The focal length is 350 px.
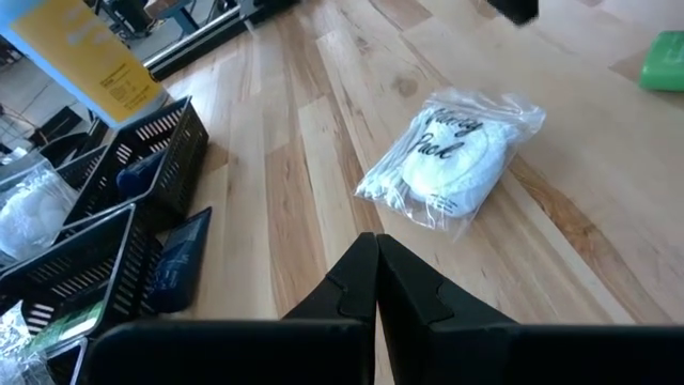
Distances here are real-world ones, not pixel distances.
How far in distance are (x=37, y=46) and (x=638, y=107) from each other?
648 mm

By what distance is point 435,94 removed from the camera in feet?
0.953

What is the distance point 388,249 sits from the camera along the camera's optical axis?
9.1 centimetres

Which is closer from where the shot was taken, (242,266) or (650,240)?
(650,240)

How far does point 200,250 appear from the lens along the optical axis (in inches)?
11.54

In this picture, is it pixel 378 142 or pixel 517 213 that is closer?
pixel 517 213

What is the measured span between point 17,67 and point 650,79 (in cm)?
627.0

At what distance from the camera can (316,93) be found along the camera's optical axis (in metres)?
0.382

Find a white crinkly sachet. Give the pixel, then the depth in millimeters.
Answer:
(449, 160), 213 millimeters

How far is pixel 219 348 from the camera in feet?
0.111

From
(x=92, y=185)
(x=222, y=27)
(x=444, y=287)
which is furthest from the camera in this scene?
(x=222, y=27)

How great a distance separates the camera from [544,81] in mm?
249

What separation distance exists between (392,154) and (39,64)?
1.743 feet

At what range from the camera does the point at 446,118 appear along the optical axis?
0.239 meters

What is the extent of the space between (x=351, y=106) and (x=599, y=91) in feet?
0.645

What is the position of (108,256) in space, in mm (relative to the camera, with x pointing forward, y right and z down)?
(313, -216, 55)

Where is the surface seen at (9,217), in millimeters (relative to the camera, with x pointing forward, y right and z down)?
(350, -343, 22)

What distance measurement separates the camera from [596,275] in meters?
0.163
